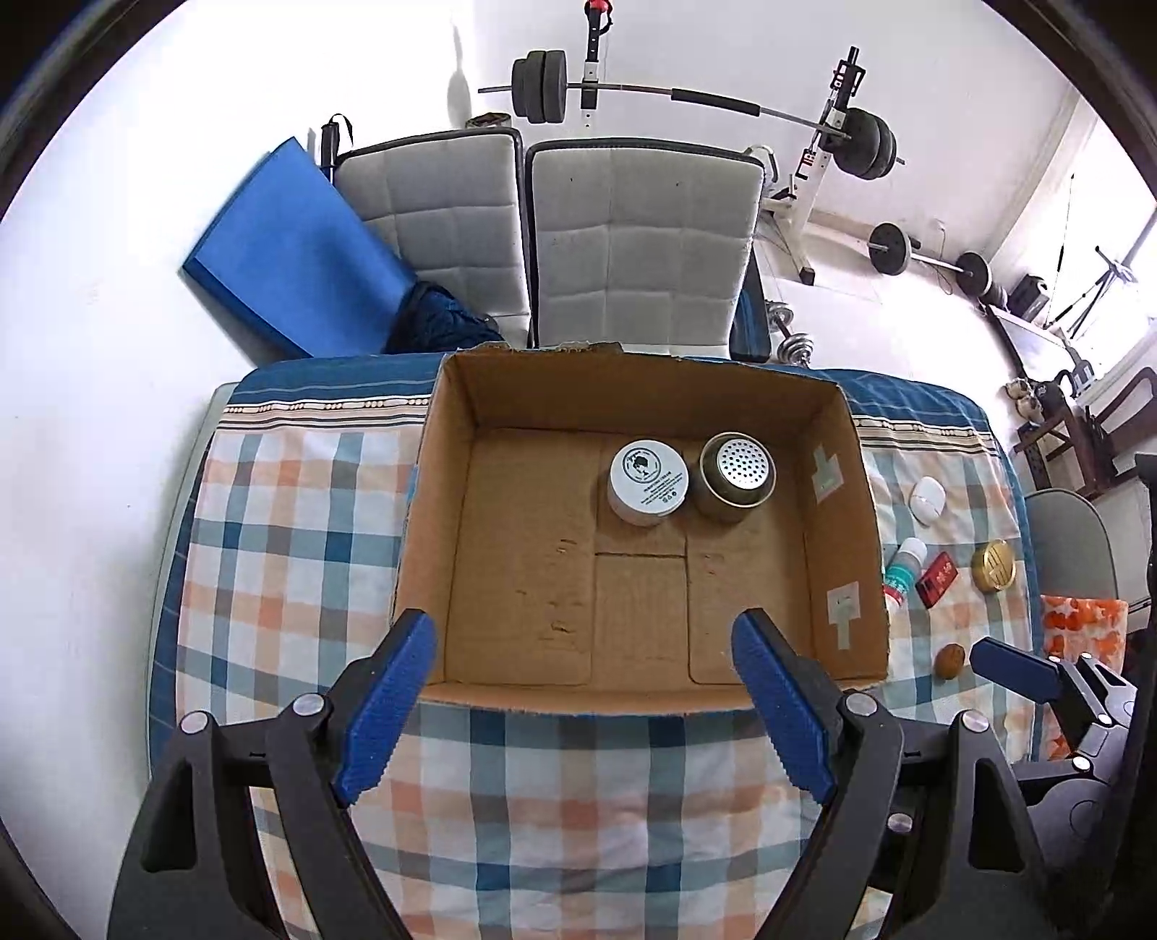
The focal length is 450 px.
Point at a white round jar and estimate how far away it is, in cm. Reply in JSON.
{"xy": [646, 481], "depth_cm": 37.3}
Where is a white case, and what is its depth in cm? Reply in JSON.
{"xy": [928, 500], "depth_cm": 39.5}
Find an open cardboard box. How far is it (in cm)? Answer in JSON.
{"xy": [843, 550], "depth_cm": 32.6}
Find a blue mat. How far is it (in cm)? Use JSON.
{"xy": [290, 246], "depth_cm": 51.6}
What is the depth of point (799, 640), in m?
0.355
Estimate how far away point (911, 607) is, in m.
0.367
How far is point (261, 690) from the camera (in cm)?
31.6
